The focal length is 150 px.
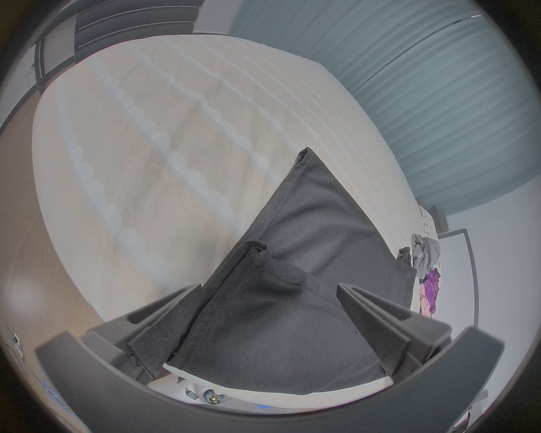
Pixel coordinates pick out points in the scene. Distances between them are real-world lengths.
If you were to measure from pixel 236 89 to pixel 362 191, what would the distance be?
0.325 m

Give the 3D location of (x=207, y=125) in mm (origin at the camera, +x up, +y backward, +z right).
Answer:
(106, -146, -74)

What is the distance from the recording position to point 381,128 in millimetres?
970

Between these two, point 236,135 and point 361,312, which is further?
point 236,135

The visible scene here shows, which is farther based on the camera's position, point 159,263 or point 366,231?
point 366,231

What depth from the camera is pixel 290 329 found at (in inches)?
5.01

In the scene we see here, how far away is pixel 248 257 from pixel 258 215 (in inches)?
1.76

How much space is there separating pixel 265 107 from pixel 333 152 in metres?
0.161

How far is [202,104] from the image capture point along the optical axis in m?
0.150

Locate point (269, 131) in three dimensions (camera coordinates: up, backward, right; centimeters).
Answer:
(12.5, -19.5, -0.1)

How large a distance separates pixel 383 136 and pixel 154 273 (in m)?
1.623

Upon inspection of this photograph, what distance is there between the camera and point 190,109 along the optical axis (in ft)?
0.457

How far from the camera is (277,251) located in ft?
0.485

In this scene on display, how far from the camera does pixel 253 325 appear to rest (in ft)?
0.373

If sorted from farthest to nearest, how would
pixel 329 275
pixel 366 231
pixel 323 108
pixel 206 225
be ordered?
pixel 323 108 > pixel 366 231 > pixel 329 275 > pixel 206 225

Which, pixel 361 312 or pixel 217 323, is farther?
pixel 217 323

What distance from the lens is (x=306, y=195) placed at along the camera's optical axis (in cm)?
19.1

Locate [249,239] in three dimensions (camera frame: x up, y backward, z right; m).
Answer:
(-0.021, -0.133, -0.019)

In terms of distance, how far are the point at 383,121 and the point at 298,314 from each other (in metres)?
1.535

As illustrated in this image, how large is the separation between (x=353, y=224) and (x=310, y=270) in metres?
0.130

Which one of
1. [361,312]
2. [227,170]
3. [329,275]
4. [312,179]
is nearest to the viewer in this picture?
[361,312]

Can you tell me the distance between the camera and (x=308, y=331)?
5.34 inches

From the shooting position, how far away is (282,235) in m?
0.156
